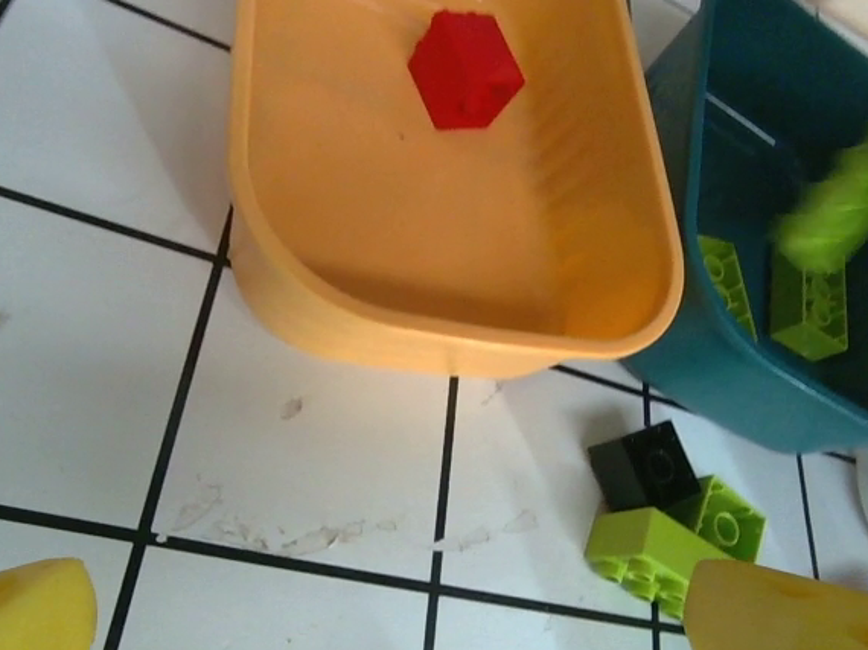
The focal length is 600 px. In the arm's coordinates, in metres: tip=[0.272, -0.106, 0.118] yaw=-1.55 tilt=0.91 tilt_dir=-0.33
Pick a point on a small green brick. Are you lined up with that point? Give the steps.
Small green brick: at (637, 548)
Going straight down, the gripper lands at: (245, 597)
Offset right in the picture ≈ 0.133 m
Offset up in the picture ≈ 0.016 m
Picture right, in the arm's axes = (cos(yaw), sin(yaw)) = (cos(-1.55), sin(-1.55)) = (0.021, -1.000)
Picture up, in the arm's axes = (-sin(yaw), cos(yaw)) = (1.000, 0.021)
Move = offset right × picture right + offset up × picture up = 0.133 × (0.021, -1.000) + 0.016 × (1.000, 0.021) = (0.019, -0.133) m
Goal = tip + move = (0.272, -0.106) + (0.019, -0.133) = (0.291, -0.239) m
Length of the move = √(0.019² + (-0.133)²) = 0.134 m
Lined up (within 0.02 m)? 0.134 ≥ 0.02, so no
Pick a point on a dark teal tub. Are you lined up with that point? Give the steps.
Dark teal tub: at (759, 92)
Going straight down, the gripper lands at: (245, 597)
Offset right in the picture ≈ 0.280 m
Offset up in the picture ≈ 0.286 m
Picture right, in the arm's axes = (cos(yaw), sin(yaw)) = (cos(-1.55), sin(-1.55)) = (0.021, -1.000)
Picture up, in the arm's axes = (-sin(yaw), cos(yaw)) = (1.000, 0.021)
Move = offset right × picture right + offset up × picture up = 0.280 × (0.021, -1.000) + 0.286 × (1.000, 0.021) = (0.292, -0.274) m
Goal = tip + move = (0.272, -0.106) + (0.292, -0.274) = (0.564, -0.380) m
Length of the move = √(0.292² + (-0.274)²) = 0.400 m
Lined up (within 0.02 m)? 0.400 ≥ 0.02, so no
